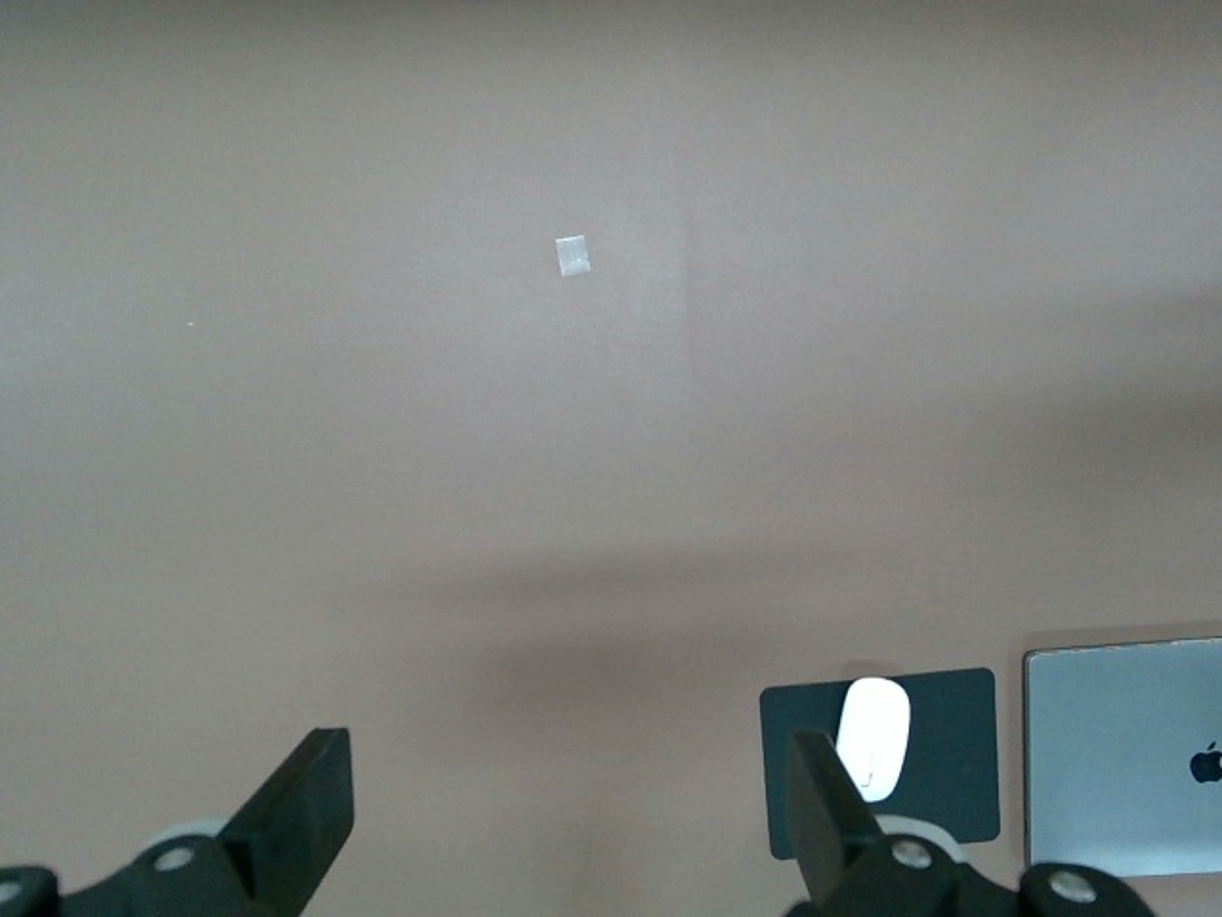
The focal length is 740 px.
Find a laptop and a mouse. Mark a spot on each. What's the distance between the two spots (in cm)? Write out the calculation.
Laptop: at (1121, 717), depth: about 64.6 cm
Mouse: at (875, 717), depth: about 64.0 cm
Offset in the image plane: about 22.1 cm
Depth offset = 64.6 - 64.0 = 0.6 cm
Distance = sqrt(offset in the image plane^2 + depth offset^2) = sqrt(22.1^2 + 0.6^2) = 22.1 cm
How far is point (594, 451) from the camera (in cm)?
62.5
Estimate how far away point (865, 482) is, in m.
0.627
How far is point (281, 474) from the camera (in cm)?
62.7
